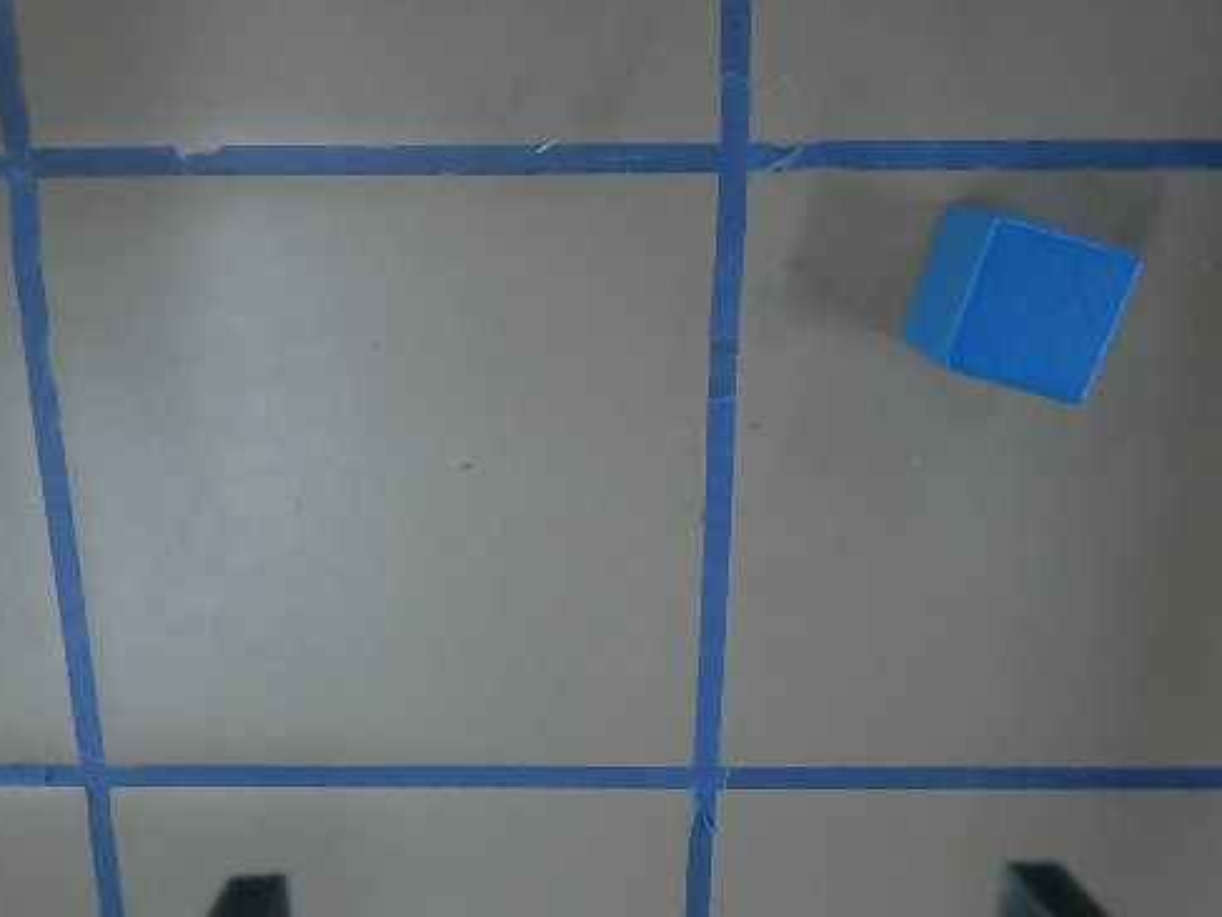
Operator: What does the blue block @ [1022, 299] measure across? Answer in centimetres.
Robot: 6.3cm
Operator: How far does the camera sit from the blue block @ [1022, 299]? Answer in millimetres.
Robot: 357mm
